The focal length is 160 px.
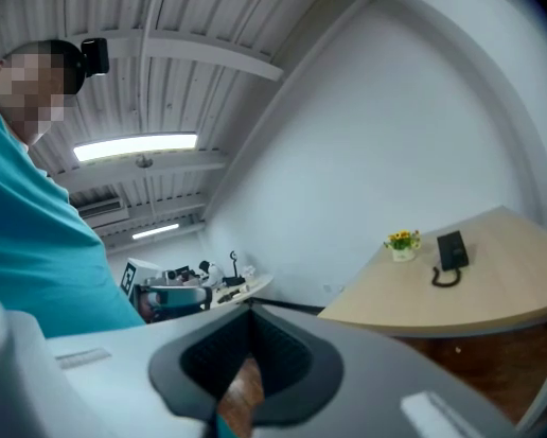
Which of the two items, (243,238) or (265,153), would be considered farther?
(243,238)

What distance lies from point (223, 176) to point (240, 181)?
0.47 meters

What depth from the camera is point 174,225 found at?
3.41 m

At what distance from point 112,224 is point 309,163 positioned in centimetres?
361.4

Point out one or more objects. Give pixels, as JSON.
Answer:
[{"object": "telephone", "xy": [453, 249]}]

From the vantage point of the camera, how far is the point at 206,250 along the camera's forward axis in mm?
4150

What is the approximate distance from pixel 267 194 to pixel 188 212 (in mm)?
2838

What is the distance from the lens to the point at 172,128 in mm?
1694

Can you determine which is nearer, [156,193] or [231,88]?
[231,88]

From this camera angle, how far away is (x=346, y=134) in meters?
1.26

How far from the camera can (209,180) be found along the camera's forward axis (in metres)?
3.30

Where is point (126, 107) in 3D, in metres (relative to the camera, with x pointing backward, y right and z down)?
(-1.083, -1.466, -1.221)

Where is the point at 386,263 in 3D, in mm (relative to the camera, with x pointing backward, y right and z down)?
(-824, 652, 241)

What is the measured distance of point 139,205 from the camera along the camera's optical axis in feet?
9.26

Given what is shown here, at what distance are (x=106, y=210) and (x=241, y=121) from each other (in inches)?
105.02

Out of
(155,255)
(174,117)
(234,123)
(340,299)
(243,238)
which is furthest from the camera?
(155,255)

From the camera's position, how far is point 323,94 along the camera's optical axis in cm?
129.1

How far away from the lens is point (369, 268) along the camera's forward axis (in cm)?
87.4
